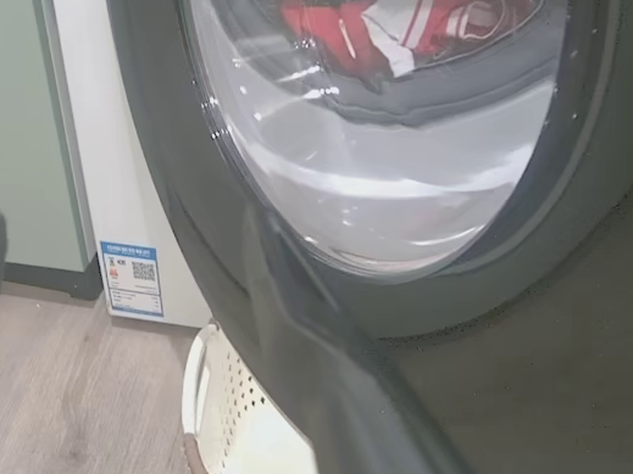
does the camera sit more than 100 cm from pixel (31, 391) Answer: no
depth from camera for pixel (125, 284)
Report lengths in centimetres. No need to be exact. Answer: approximately 72 cm
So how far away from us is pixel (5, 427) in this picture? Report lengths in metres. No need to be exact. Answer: approximately 0.65 m
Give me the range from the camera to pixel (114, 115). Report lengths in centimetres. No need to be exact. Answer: approximately 57 cm
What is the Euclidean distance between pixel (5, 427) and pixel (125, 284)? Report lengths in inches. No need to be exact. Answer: approximately 9 in
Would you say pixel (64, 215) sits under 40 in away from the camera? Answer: yes
